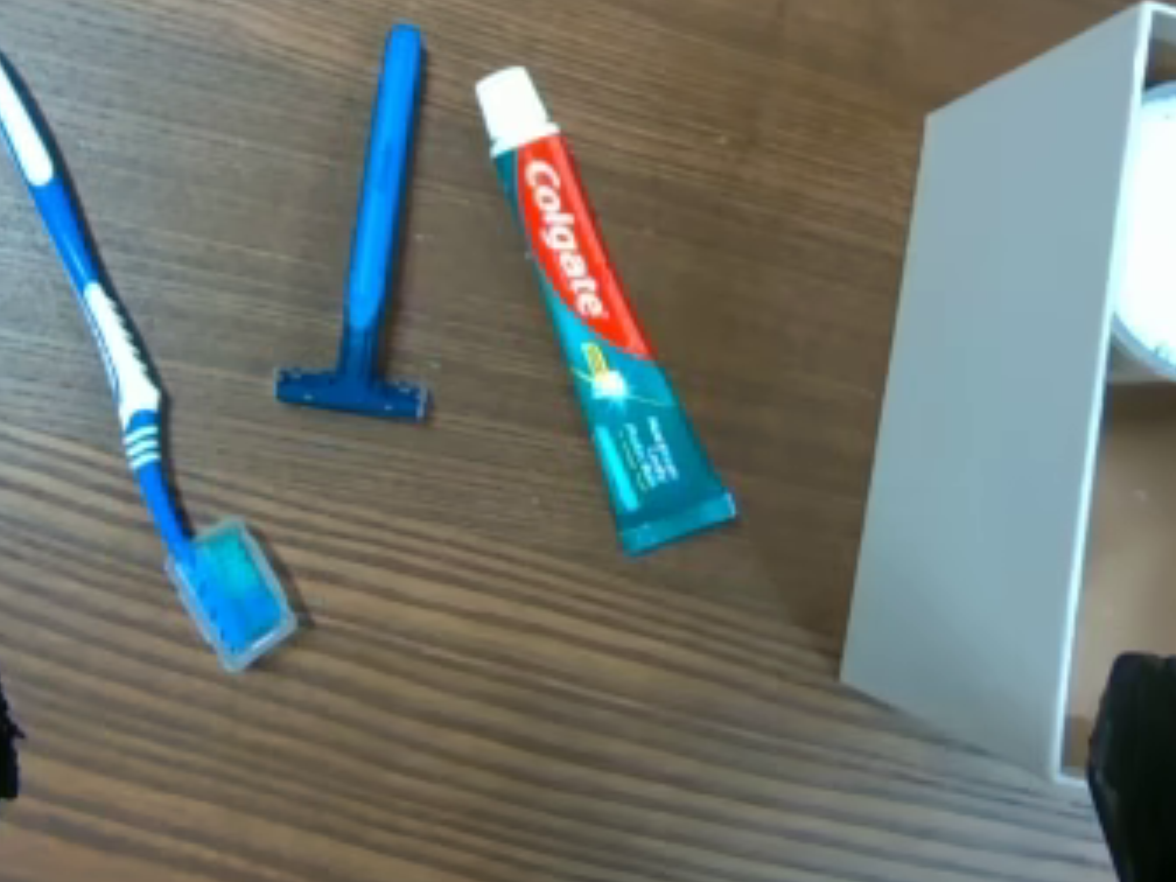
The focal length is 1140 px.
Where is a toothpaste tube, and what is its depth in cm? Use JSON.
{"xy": [666, 491], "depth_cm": 32.9}
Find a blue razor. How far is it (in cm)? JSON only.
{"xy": [348, 390], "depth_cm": 31.8}
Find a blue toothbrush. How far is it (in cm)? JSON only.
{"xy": [215, 561], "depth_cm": 30.4}
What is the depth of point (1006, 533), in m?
0.279
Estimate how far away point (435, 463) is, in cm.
32.9
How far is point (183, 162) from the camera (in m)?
0.325
